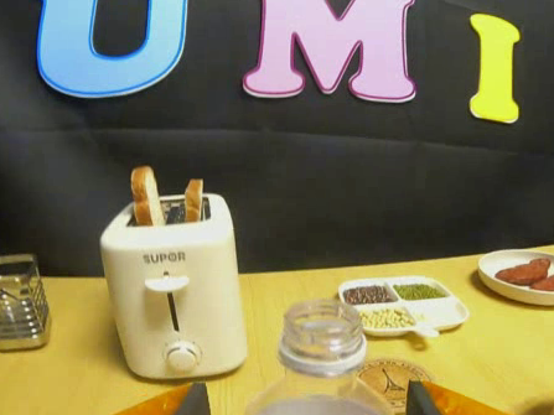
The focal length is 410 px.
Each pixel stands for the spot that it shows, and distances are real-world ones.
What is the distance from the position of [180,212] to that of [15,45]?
50.0 cm

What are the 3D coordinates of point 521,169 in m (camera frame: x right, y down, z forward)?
(0.603, -0.117, 0.877)

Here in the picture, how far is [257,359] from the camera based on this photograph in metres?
0.392

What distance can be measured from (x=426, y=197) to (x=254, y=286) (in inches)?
17.35

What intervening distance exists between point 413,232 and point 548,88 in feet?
2.014

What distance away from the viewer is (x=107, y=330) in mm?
442

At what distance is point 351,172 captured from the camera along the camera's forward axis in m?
0.754

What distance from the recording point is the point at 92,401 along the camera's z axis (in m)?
0.305

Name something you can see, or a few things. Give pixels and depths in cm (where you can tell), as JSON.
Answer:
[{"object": "wire-mesh holder", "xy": [14, 302]}, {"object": "round coaster", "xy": [395, 378], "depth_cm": 34.7}, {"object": "white toaster", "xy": [172, 301], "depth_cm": 32.1}, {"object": "small plate", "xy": [536, 276], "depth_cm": 54.7}]

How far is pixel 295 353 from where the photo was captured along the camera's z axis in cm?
12.7

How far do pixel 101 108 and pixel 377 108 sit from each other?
0.505m

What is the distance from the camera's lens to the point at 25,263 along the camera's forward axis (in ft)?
1.401

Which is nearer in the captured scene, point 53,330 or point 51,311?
point 53,330

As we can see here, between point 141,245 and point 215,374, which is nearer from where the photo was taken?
point 141,245

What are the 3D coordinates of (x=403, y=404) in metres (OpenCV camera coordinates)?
(0.107, 0.197, 0.302)

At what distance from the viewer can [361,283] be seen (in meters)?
0.560

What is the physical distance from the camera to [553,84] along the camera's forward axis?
0.868 meters

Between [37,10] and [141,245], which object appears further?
[37,10]
